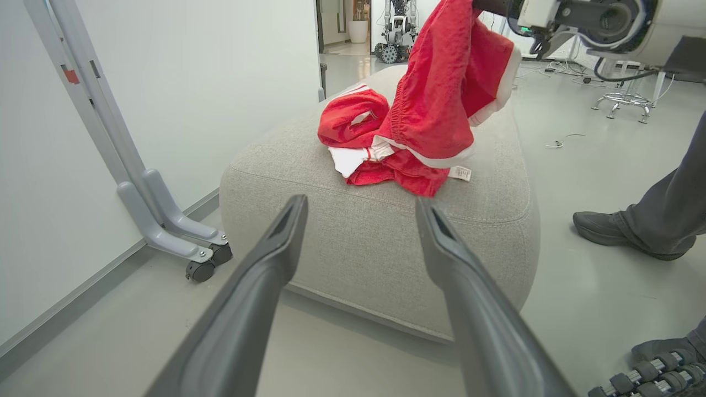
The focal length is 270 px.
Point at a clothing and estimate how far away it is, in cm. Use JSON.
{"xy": [454, 87], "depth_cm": 27.3}
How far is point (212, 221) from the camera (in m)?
0.837
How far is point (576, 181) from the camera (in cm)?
102.1
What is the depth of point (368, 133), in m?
0.414
